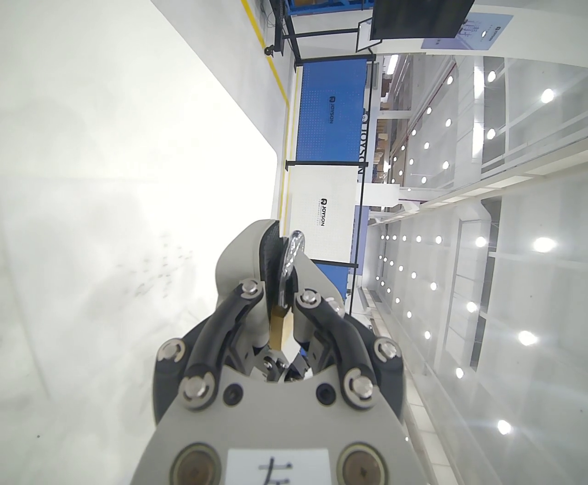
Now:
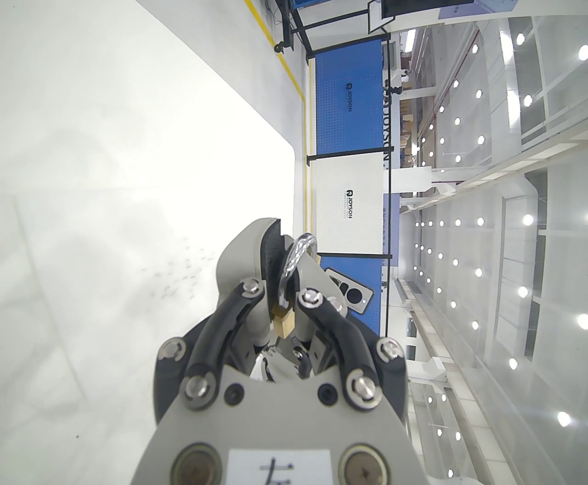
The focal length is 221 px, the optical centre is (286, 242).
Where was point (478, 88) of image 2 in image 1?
[449, 117]
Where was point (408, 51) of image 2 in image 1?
[390, 74]
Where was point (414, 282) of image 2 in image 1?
[376, 291]
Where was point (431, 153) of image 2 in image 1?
[400, 172]
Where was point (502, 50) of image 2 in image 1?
[474, 84]
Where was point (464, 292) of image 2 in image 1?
[419, 303]
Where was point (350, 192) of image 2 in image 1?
[324, 200]
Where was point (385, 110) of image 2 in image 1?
[363, 126]
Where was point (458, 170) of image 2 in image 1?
[423, 190]
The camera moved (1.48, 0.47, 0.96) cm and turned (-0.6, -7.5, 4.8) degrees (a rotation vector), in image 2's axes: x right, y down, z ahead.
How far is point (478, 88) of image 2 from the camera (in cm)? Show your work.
Match in image 1: (449, 117)
Lens distortion: too large to triangulate
Depth ≈ 424.4 cm
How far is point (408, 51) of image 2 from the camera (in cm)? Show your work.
Match in image 1: (390, 74)
Lens distortion: too large to triangulate
Depth ≈ 539.7 cm
